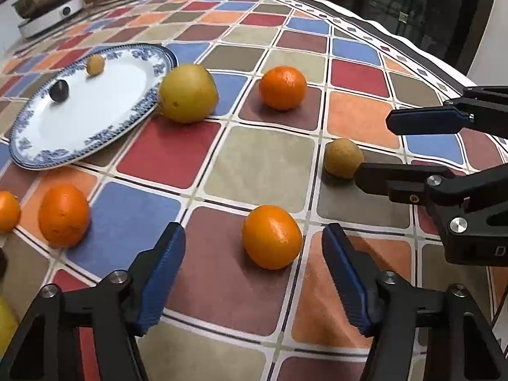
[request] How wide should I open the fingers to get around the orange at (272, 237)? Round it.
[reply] 3 cm.
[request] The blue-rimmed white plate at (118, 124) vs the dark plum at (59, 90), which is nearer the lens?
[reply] The blue-rimmed white plate.
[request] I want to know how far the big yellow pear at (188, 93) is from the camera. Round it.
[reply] 18 cm.
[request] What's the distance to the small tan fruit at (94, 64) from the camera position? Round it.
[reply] 26 cm.
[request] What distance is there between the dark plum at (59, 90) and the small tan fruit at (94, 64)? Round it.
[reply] 6 cm.
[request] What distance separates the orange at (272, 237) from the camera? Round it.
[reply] 12 cm.
